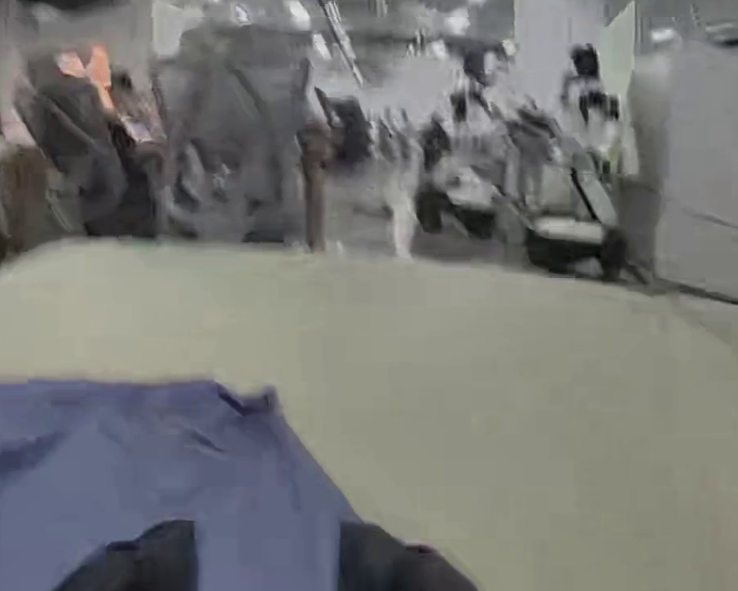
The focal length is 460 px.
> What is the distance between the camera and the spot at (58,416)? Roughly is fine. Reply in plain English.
About 338 mm.
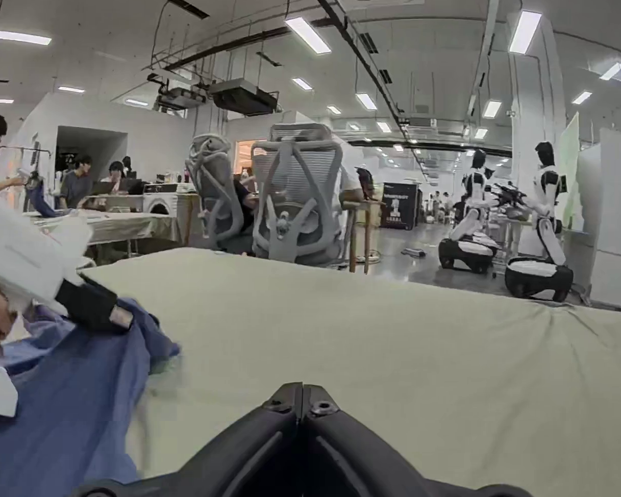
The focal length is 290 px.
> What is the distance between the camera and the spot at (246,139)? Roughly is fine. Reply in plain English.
About 7208 mm.
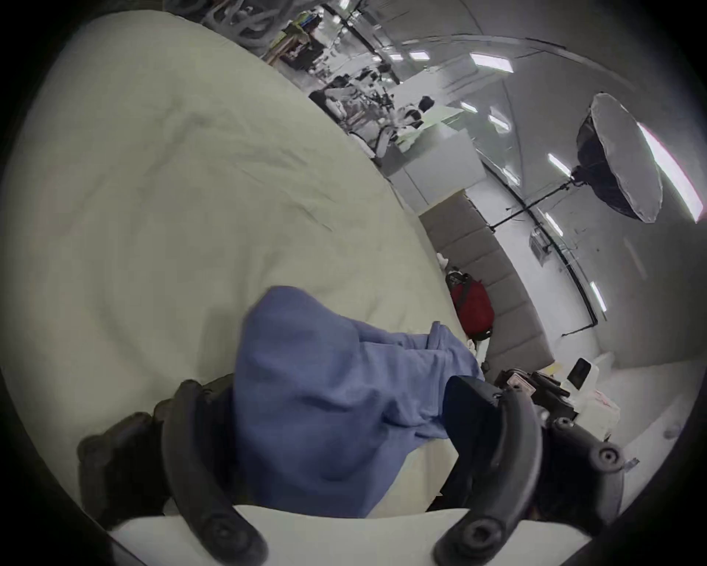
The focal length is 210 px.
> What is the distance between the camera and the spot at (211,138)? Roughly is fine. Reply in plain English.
About 129 mm.
